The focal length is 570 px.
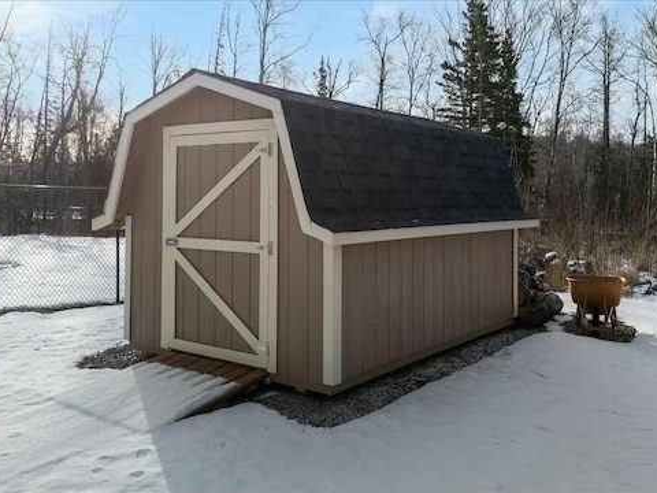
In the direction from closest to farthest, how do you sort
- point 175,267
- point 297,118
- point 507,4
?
point 297,118, point 175,267, point 507,4

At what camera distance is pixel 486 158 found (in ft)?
19.8

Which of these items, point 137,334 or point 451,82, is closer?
point 137,334

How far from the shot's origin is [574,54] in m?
19.6

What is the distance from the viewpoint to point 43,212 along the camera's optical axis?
45.5 feet

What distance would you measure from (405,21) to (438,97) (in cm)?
292

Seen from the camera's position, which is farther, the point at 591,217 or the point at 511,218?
the point at 591,217

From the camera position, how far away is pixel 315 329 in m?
3.84

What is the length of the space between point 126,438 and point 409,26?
1960 cm

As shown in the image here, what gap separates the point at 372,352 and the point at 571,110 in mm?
18365

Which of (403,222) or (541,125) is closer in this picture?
(403,222)

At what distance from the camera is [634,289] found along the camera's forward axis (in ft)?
29.7

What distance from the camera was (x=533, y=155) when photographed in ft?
65.6

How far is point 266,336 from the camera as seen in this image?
4103mm

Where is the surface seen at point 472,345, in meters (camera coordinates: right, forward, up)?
(1.35, 5.40, -0.93)

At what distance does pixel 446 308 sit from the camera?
200 inches

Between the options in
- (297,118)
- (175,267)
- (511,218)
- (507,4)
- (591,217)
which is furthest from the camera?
(507,4)

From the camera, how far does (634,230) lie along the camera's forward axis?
424 inches

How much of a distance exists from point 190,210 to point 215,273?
545 mm

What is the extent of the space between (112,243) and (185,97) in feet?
33.0

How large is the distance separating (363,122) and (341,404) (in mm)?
2128

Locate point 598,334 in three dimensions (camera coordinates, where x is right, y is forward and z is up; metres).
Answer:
(2.68, 5.73, -0.87)

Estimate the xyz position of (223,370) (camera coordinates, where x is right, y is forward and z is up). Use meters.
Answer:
(-0.76, 4.12, -0.90)
